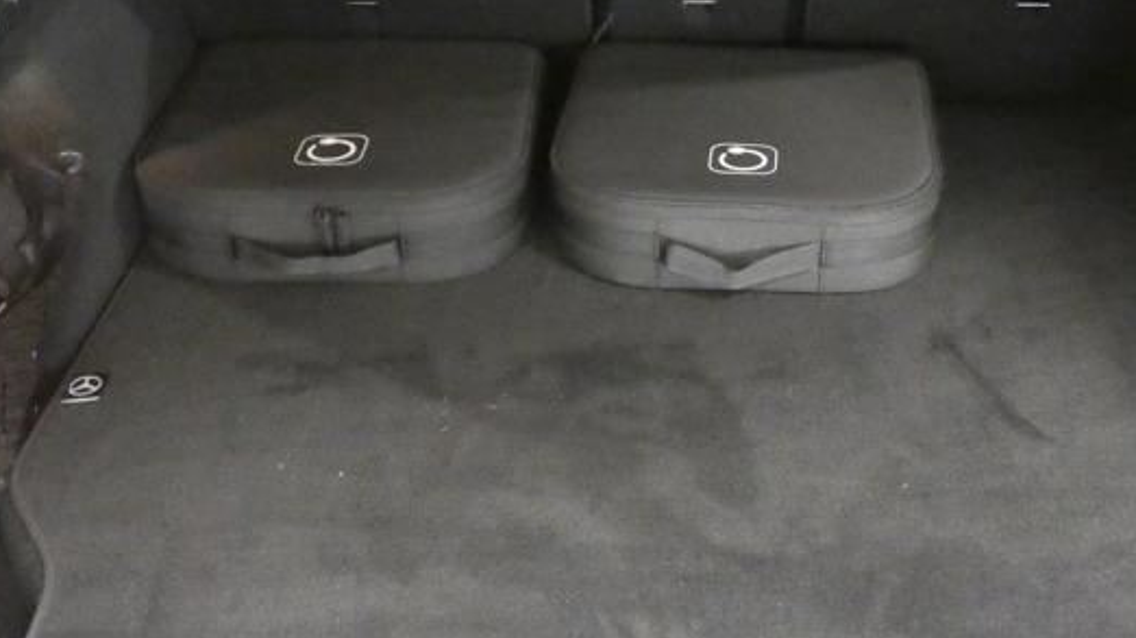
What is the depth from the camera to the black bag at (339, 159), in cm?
154.9
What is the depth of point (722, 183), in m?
1.489
